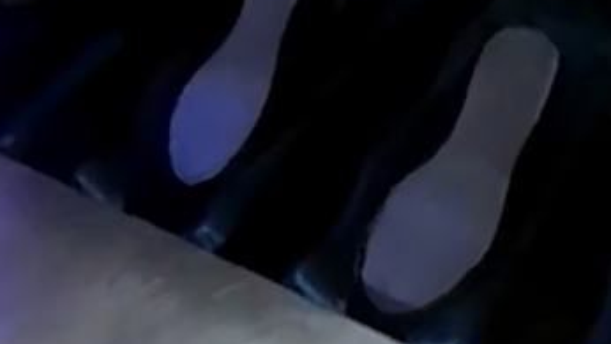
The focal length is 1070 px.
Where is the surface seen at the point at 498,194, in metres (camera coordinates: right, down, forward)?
(0.135, 0.016, 0.759)

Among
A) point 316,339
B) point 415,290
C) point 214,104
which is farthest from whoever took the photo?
point 214,104

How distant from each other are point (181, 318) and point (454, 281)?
0.641ft

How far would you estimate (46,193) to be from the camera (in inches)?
29.80

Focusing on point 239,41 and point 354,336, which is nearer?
point 354,336

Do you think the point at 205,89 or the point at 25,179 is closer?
the point at 25,179

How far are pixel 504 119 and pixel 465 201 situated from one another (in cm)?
6.6

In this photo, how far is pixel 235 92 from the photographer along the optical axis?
84.7 centimetres

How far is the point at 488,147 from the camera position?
0.765m

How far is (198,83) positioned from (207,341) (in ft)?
0.840

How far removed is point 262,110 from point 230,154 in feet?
0.146

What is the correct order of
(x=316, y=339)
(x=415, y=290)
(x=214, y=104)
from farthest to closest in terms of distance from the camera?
(x=214, y=104)
(x=415, y=290)
(x=316, y=339)

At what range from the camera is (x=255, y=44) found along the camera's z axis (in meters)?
0.853

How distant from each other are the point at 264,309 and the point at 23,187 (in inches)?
8.06

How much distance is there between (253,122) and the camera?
842mm

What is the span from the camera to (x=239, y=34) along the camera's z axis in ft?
2.814

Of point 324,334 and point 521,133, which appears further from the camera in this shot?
point 521,133

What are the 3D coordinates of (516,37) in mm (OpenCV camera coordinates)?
(153, -98, 786)

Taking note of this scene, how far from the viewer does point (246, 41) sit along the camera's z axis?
0.855 m

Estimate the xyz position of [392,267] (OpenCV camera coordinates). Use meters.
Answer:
(0.061, 0.067, 0.758)

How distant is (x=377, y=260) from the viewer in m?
0.761

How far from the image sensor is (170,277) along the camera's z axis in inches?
27.56

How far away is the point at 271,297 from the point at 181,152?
190 mm
